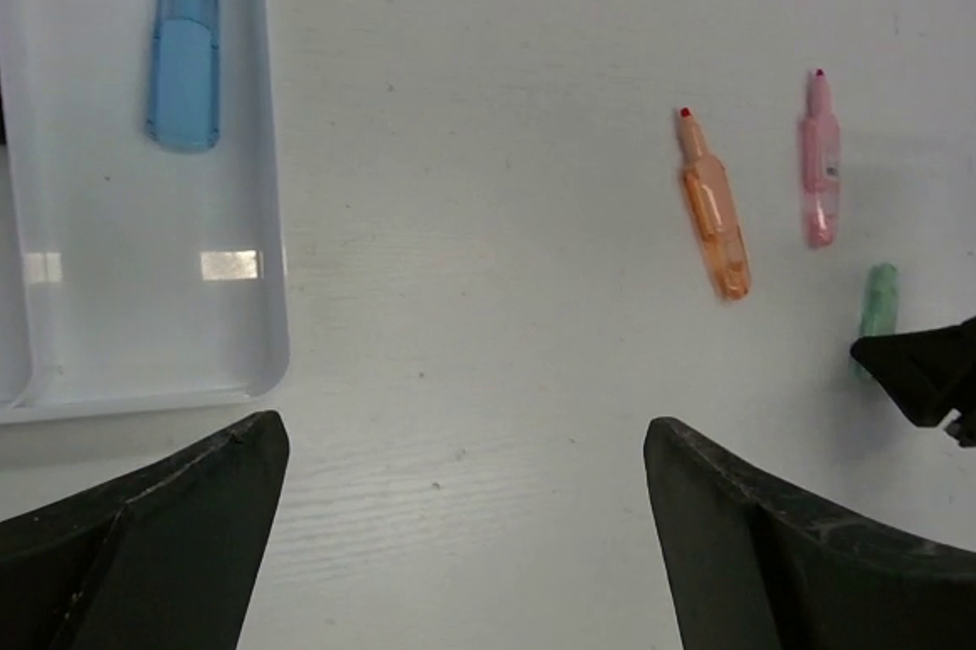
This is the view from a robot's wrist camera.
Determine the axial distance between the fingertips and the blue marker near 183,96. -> Still 16.6 centimeters.
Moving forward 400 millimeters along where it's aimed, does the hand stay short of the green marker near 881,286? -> No
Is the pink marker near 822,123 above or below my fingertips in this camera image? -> The pink marker near 822,123 appears above the fingertips in the camera image.
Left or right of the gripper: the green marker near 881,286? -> Hmm, right.
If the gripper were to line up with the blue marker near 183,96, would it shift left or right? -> Left, no doubt.
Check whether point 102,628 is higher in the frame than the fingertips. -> No.
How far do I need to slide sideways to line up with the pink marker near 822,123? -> 22.3 centimeters to the right, more or less.
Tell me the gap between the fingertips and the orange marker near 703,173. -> I estimate 29.6 centimeters.
